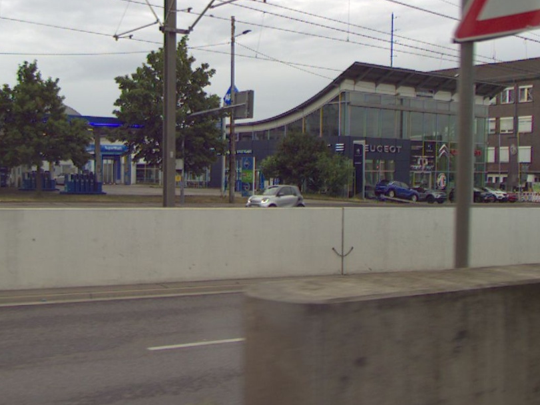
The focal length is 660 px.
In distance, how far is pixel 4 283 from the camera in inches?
423

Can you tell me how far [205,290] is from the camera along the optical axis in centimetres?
1186

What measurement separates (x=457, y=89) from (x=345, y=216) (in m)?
60.9

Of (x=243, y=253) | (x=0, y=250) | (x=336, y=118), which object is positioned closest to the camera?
(x=0, y=250)

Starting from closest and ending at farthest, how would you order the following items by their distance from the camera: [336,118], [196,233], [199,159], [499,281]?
[196,233], [499,281], [199,159], [336,118]

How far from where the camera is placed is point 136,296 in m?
10.7

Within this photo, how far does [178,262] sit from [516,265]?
34.5ft

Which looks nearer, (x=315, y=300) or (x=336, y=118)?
(x=315, y=300)

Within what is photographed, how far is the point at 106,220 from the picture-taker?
12064 mm

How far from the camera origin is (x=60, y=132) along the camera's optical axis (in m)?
38.0

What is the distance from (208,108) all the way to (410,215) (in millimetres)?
25843

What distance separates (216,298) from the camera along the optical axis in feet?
35.4

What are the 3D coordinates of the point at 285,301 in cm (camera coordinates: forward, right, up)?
(1094, 21, -155)

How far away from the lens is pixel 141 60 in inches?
1636

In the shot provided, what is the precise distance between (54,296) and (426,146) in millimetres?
63342

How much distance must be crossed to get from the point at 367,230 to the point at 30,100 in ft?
81.2

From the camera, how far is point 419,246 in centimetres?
1820

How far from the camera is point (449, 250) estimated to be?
1912 centimetres

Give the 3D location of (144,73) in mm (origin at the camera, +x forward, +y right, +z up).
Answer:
(44339, -8633, 8548)

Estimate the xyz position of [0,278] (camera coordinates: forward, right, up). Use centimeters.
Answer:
(1074, -463, -128)

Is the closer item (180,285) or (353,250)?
(180,285)

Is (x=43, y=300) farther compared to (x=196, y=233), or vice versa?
(x=196, y=233)

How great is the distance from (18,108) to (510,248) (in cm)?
2588
